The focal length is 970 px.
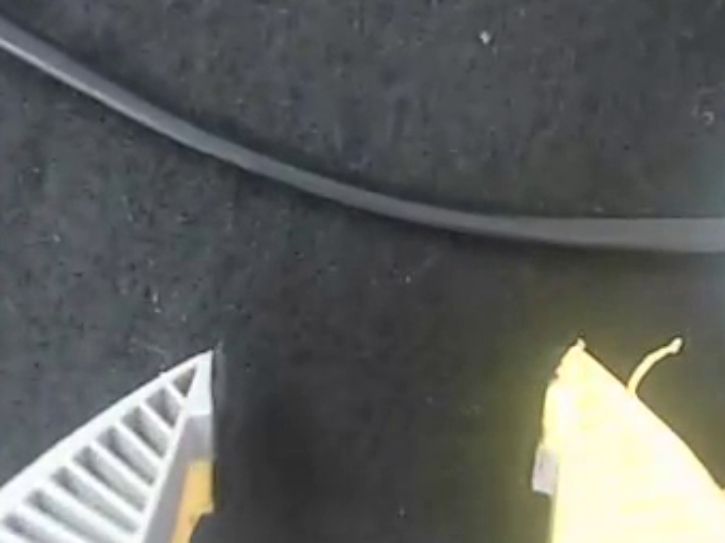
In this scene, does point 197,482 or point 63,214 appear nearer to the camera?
point 197,482

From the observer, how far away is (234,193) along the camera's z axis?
13.2 cm

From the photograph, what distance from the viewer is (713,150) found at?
0.14 metres

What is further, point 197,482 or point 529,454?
point 529,454

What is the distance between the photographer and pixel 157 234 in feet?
0.43

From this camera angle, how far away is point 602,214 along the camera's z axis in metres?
0.14

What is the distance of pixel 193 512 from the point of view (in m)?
0.11

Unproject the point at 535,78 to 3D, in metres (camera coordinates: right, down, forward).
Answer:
(0.024, -0.027, 0.135)

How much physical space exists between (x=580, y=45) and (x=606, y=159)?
16mm

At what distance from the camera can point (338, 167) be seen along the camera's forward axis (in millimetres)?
133

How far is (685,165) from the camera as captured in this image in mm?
136

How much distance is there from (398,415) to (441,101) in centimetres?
4.3

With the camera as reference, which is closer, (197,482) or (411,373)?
(197,482)

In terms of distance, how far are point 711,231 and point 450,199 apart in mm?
34

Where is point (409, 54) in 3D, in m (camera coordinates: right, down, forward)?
(0.006, -0.030, 0.134)

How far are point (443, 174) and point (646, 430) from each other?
4.4 centimetres

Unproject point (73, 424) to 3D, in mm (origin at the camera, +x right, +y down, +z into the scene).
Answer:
(-39, 21, 130)

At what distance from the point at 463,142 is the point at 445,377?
3.2cm

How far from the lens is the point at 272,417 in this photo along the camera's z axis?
13.2cm

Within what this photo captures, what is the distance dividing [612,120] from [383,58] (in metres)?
0.03

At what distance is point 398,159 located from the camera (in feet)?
0.44
